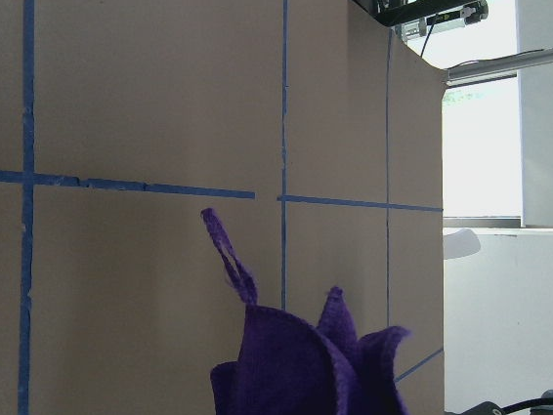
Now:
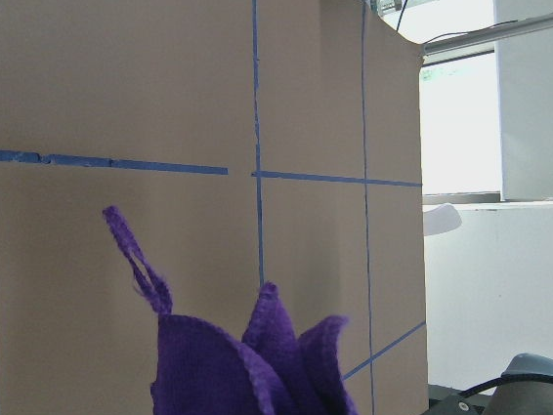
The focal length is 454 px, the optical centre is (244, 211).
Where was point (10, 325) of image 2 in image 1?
[44, 345]
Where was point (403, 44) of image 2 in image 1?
[427, 70]
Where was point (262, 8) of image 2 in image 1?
[292, 36]
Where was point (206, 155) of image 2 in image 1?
[235, 180]
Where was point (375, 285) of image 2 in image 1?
[394, 310]
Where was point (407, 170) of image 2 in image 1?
[429, 195]
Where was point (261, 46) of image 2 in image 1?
[290, 73]
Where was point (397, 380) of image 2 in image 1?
[413, 407]
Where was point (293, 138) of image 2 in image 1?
[318, 162]
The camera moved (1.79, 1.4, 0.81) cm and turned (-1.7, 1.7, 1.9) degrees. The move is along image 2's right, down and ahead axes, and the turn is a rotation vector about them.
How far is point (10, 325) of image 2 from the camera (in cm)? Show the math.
Match in image 1: (44, 345)
Lens distortion: small
Corrected for the turn = (44, 345) rotated by (1.7, -1.7, -1.9) degrees = (34, 339)
Parallax in x = 34 - 10 = 24 px
Pixels from centre = 34 - 244 = -210 px
Depth = (focal length × move right - pixels from centre × move ahead) / parallax = (454 × 1.79 - (-210) × 0.81) / 24 = (812.66 - (-170.1)) / 24 = 982.76 / 24 = 40.9 cm
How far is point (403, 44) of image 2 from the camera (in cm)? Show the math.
Match in image 1: (427, 70)
Lens distortion: small
Corrected for the turn = (427, 70) rotated by (1.7, -1.7, -1.9) degrees = (408, 51)
Parallax in y = 51 - 44 = 7 px, too small to triangulate
Depth by eye ≈ 123.4 cm
